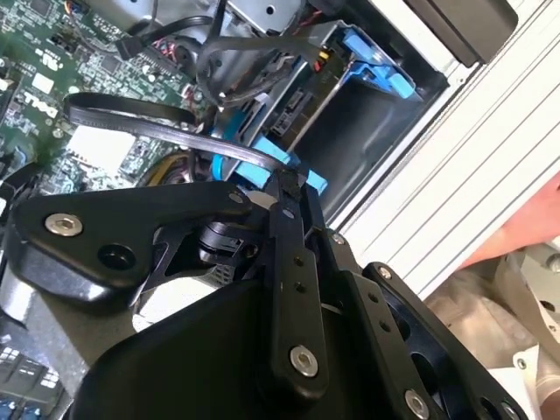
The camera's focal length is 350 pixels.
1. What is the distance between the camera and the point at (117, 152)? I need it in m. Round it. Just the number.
0.31
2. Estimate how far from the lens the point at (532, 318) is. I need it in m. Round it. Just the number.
0.55
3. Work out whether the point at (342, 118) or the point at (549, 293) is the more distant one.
point at (549, 293)
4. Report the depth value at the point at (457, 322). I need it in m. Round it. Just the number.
0.57
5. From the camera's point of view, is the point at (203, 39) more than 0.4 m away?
no
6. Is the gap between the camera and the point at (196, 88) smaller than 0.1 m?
no
